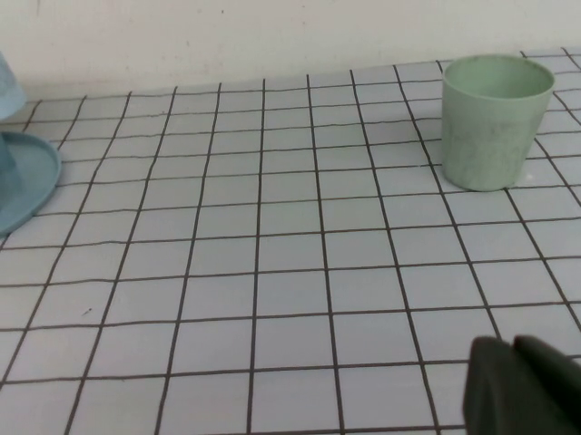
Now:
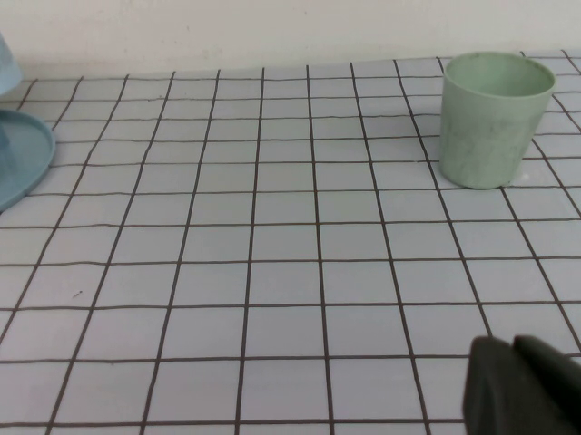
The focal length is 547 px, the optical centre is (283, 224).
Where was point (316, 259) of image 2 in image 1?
[322, 268]
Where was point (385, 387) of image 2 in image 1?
[395, 394]
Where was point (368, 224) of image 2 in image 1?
[373, 231]
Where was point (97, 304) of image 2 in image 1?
[107, 321]
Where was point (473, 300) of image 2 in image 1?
[481, 304]
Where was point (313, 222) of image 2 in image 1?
[318, 231]
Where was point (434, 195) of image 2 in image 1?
[438, 199]
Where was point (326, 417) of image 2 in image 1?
[337, 427]
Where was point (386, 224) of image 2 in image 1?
[391, 230]
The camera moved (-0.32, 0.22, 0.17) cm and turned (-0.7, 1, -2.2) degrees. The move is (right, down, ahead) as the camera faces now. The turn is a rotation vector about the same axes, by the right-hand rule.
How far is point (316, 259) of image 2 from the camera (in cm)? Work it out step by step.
Match in image 1: (322, 268)
Lens distortion: small
With the camera's turn undone = (322, 268) rotated by (0.7, -1, 2.2) degrees = (311, 263)
Shift in x = 311 - 316 = -5 px, too small to triangulate
Estimated depth ≈ 35.5 cm
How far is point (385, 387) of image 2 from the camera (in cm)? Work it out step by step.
Match in image 1: (395, 394)
Lens distortion: small
With the camera's turn undone = (395, 394) rotated by (0.7, -1, 2.2) degrees = (378, 390)
Shift in x = 378 - 385 = -7 px, too small to triangulate
Estimated depth ≈ 28.6 cm
